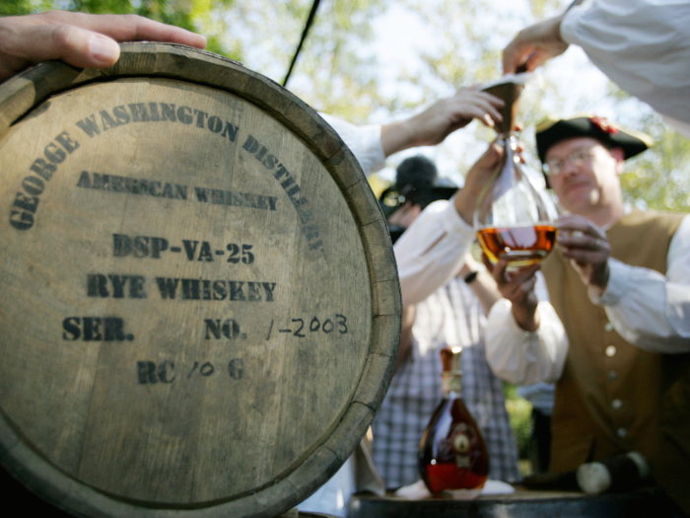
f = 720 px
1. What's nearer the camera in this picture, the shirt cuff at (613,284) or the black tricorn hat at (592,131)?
The shirt cuff
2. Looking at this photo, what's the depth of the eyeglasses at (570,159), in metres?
1.929 metres
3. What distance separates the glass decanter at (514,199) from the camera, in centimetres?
138.3 centimetres
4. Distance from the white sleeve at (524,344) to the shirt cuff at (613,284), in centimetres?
26.8 centimetres
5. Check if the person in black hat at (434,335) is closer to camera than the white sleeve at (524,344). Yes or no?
No
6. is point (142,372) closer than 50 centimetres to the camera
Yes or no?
No
